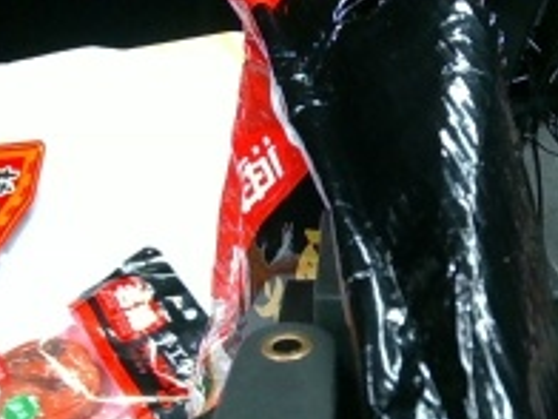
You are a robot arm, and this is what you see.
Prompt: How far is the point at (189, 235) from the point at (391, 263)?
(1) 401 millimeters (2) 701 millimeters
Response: (1) 401 millimeters

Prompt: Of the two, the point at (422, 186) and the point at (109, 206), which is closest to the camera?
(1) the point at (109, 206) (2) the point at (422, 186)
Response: (2) the point at (422, 186)

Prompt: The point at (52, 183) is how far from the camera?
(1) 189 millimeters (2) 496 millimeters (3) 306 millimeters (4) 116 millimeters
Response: (2) 496 millimeters

